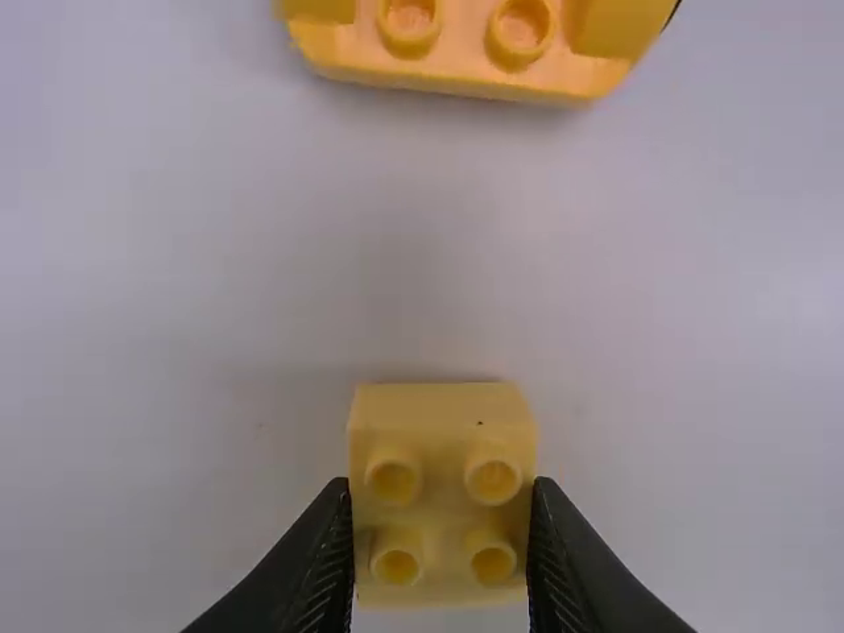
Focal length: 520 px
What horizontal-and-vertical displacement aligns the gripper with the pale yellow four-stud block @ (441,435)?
right by 0.001 m / up by 0.020 m
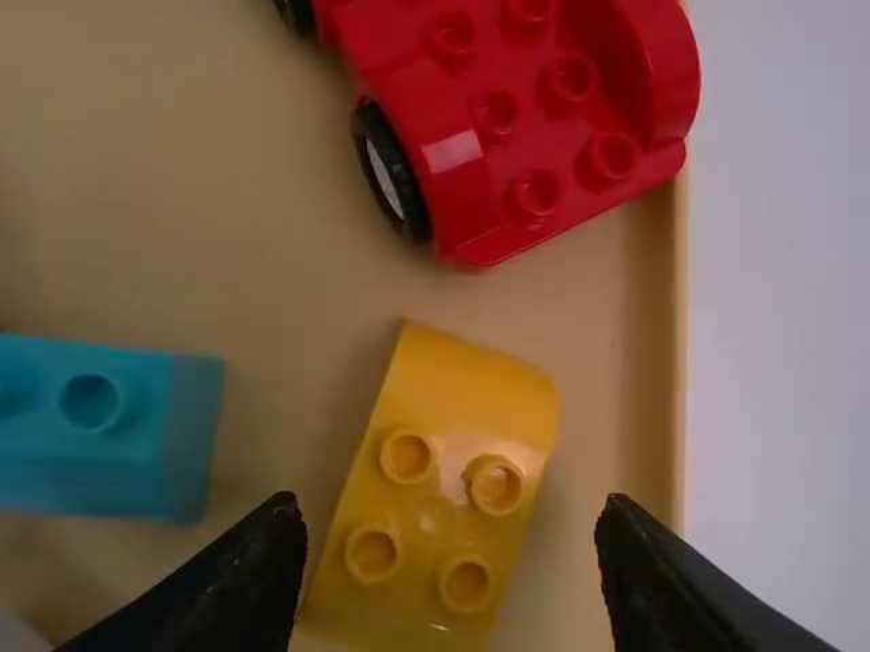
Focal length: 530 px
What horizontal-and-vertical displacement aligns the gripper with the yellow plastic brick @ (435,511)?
left by 0.002 m / up by 0.004 m
